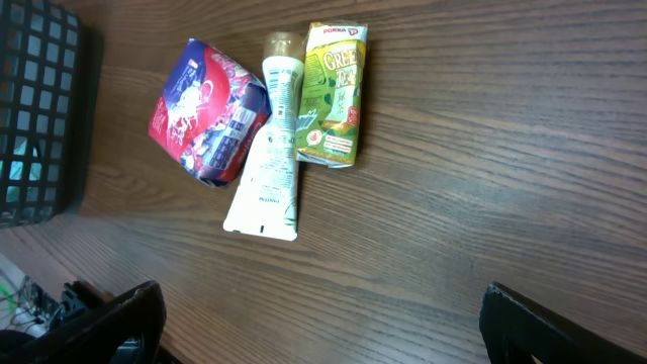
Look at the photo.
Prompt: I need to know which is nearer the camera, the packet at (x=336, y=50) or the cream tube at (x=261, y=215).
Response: the packet

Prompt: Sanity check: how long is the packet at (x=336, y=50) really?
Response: about 12.9 cm

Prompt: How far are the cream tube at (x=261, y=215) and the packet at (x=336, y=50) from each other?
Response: about 17.8 cm

